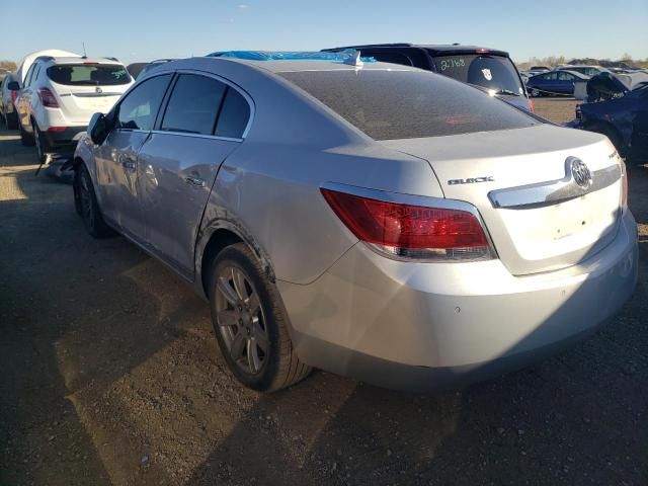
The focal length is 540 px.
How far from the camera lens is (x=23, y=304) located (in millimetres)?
3781

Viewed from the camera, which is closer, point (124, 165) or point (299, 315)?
point (299, 315)

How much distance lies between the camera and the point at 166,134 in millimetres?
3402

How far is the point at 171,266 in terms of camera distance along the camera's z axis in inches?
135

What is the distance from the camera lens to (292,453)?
2.34m

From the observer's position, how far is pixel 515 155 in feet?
6.77

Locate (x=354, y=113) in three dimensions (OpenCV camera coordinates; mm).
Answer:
(141, -588, 2461)

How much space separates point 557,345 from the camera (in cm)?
218

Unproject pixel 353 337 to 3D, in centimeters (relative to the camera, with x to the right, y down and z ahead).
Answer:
(12, 37, 210)

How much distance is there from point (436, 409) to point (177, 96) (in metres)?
2.45

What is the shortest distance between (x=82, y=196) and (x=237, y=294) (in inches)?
132

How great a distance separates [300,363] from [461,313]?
3.05 ft

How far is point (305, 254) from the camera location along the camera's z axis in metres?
2.17

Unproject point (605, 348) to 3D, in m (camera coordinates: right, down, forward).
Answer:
(1.62, 0.61, 3.10)

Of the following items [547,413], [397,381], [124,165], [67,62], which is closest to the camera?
[397,381]

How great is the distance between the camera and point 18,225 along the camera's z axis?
570 cm

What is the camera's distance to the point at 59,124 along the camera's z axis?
8.59m

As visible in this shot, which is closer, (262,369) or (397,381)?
(397,381)

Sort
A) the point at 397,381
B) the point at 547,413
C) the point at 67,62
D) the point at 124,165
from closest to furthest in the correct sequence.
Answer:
the point at 397,381, the point at 547,413, the point at 124,165, the point at 67,62

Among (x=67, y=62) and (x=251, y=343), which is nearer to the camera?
(x=251, y=343)

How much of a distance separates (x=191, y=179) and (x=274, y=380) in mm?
1162

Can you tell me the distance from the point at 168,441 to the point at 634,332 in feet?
8.94

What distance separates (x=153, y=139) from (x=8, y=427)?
187 cm
